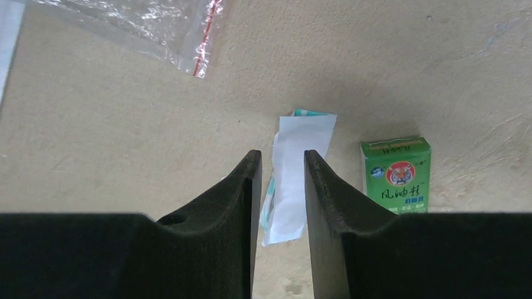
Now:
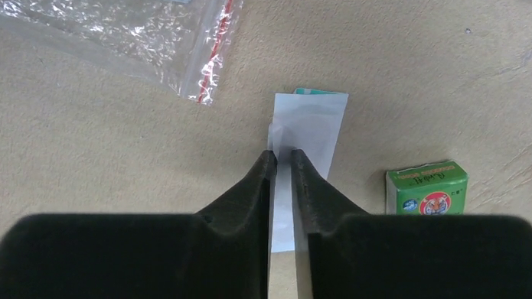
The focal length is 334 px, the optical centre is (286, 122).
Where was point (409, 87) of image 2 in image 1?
[378, 68]
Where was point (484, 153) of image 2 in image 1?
[453, 131]
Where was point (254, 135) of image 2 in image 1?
[243, 106]
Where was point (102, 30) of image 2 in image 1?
[119, 15]
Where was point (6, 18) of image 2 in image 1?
[49, 6]
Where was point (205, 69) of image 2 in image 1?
[199, 48]
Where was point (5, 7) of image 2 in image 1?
out of view
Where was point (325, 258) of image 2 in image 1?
on the gripper
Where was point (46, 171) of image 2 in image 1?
[79, 129]
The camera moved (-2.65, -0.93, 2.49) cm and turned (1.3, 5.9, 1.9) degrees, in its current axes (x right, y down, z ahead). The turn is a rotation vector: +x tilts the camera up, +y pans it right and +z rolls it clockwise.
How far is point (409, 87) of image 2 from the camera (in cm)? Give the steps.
Match in image 1: (378, 68)
Lens distortion: small
Corrected for the turn = (378, 68) rotated by (-1.3, -5.9, -1.9) degrees = (340, 74)
Parallax in x = 340 − 409 = -69 px
Pixels from centre = 340 − 286 = 54 px
Depth = (focal length × move right − pixels from centre × move ahead) / parallax = (334 × (-2.65) − 54 × 2.49) / (-69) = (-885.1 − 134.46) / (-69) = -1019.56 / (-69) = 14.8 cm
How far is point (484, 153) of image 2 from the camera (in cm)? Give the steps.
Match in image 1: (453, 131)
Lens distortion: small
Corrected for the turn = (453, 131) rotated by (-1.3, -5.9, -1.9) degrees = (412, 133)
Parallax in x = 412 − 484 = -72 px
Pixels from centre = 412 − 286 = 126 px
Depth = (focal length × move right − pixels from centre × move ahead) / parallax = (334 × (-2.65) − 126 × 2.49) / (-72) = (-885.1 − 313.74) / (-72) = -1198.84 / (-72) = 16.7 cm
